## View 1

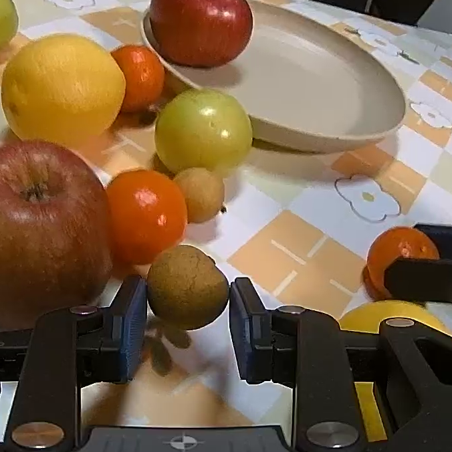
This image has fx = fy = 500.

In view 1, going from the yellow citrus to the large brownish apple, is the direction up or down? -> down
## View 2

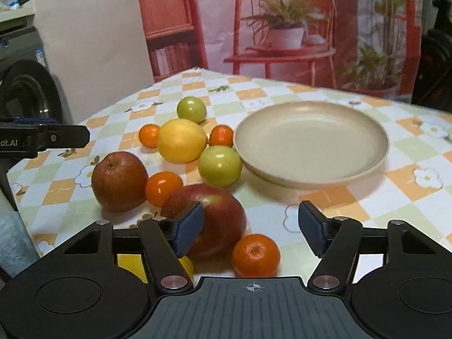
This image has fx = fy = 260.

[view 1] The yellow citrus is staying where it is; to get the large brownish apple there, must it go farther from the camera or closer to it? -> farther
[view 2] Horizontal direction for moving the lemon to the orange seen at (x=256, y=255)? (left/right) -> right
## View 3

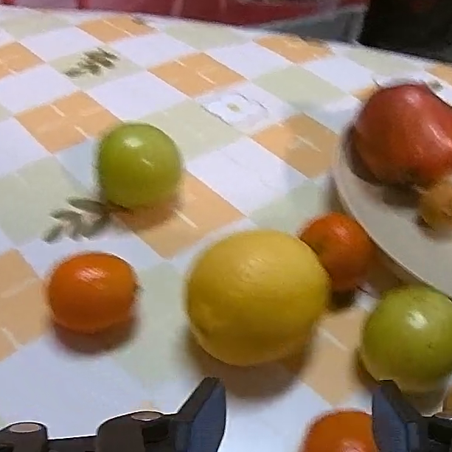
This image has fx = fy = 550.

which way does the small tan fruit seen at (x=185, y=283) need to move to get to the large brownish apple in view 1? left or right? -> left
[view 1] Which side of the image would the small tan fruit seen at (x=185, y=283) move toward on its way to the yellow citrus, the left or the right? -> left
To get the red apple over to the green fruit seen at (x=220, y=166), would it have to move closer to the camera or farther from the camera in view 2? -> farther
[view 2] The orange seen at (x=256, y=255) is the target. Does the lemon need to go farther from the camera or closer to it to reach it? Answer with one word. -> closer
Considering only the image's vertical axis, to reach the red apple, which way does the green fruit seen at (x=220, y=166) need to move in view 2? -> down
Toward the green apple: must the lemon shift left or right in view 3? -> left
